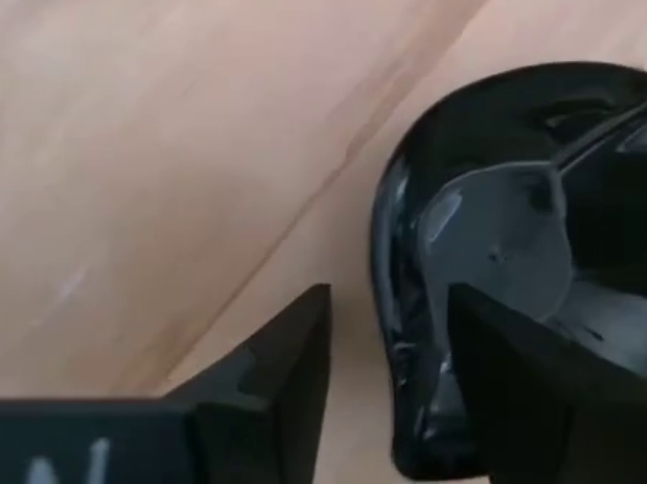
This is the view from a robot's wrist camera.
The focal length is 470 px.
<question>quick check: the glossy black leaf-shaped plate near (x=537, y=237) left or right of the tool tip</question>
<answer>right</answer>
